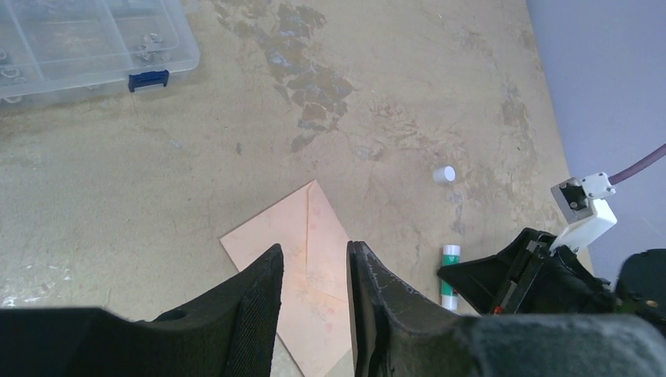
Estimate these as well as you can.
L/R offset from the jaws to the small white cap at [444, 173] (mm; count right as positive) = +143
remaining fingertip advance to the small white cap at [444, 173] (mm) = 220
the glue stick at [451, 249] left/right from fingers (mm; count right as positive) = +152
